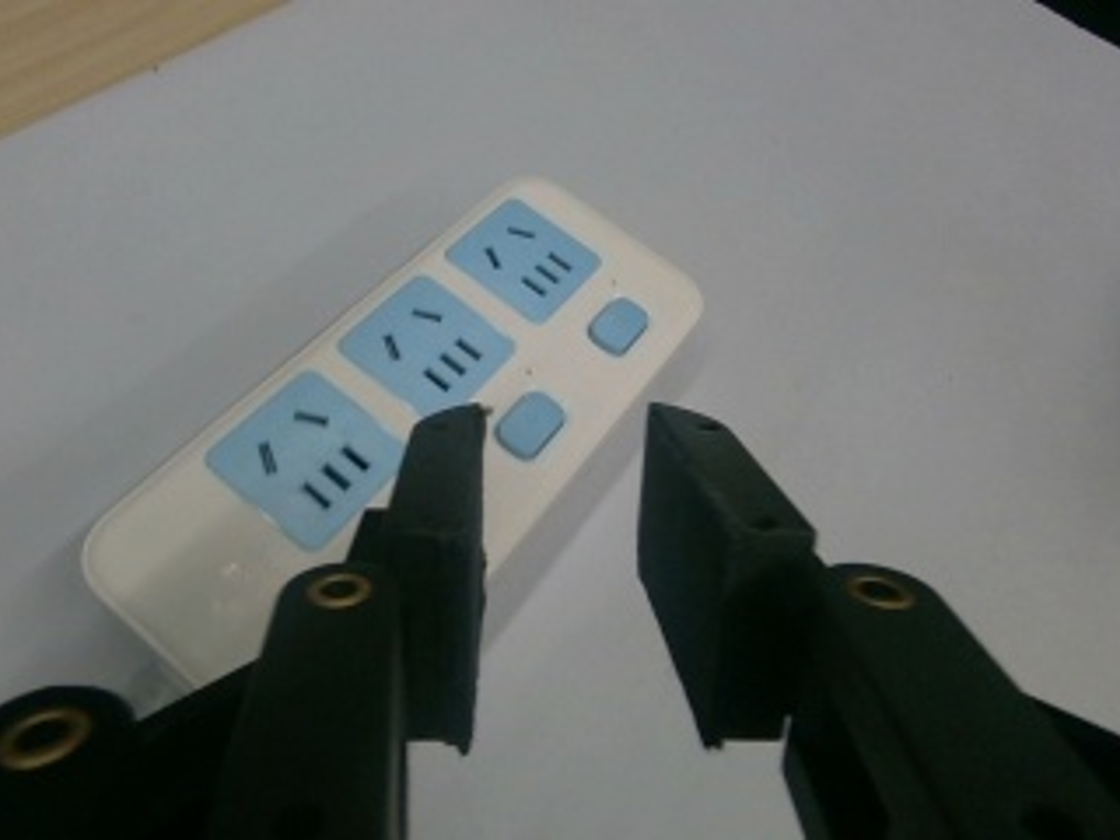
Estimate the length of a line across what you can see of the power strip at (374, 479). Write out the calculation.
Actual size ≈ 16.3 cm
Edge pixels: (162, 656), (649, 251)
Apparent size = √((649 - 162)² + (656 - 251)²) = 633 px
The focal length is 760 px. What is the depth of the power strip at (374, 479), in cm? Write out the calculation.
Distance = focal length × actual size / apparent size = 760 × 16.3 / 633 = 19.6 cm
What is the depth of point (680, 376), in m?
0.24
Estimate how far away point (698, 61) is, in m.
0.32
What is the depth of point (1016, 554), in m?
0.23
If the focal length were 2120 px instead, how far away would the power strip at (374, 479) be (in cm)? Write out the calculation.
Distance = focal length × actual size / apparent size = 2120 × 16.3 / 633 = 54.6 cm
